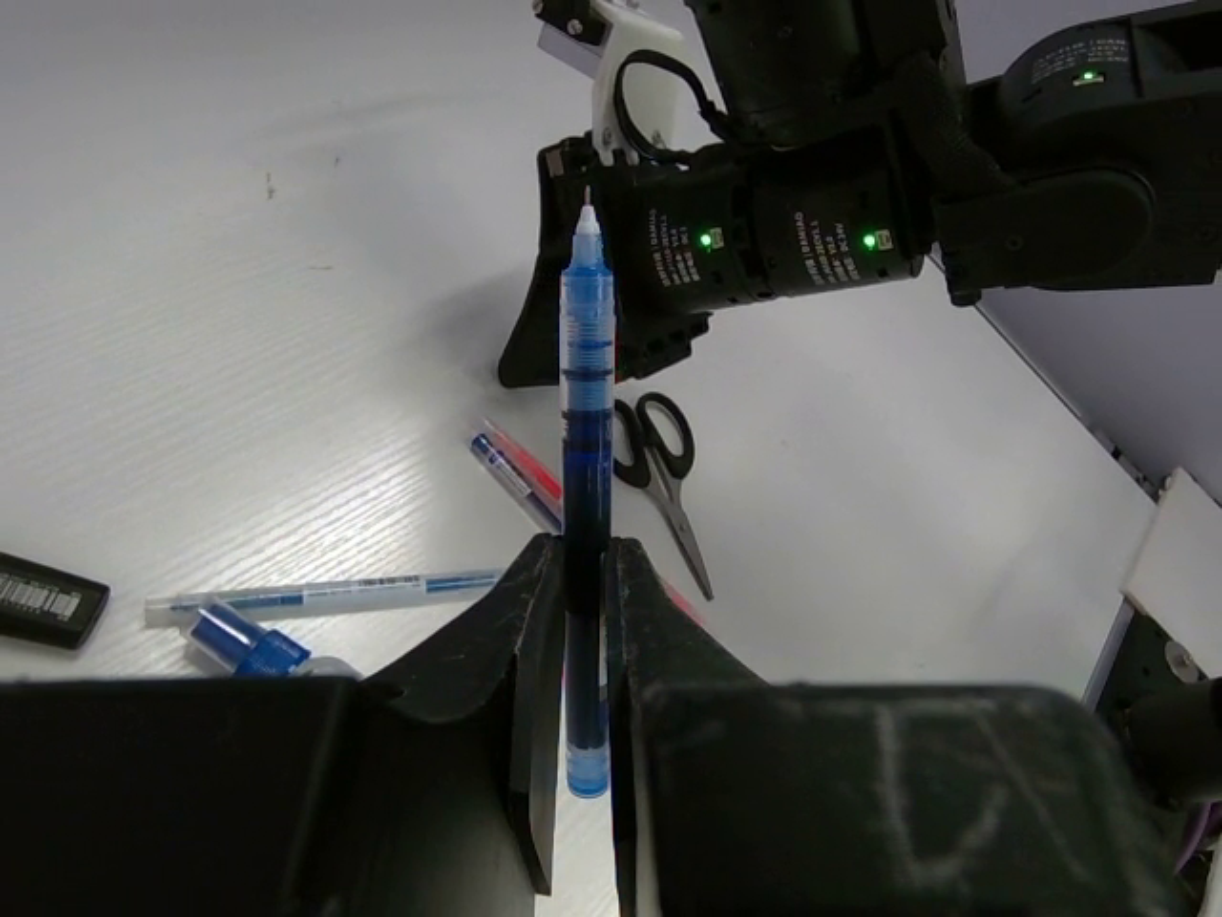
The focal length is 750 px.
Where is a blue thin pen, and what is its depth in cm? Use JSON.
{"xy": [587, 383], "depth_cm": 13.2}
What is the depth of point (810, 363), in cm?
49.4
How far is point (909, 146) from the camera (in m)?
0.229
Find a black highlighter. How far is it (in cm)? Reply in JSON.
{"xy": [48, 598], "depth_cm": 24.7}
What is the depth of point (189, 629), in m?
0.265
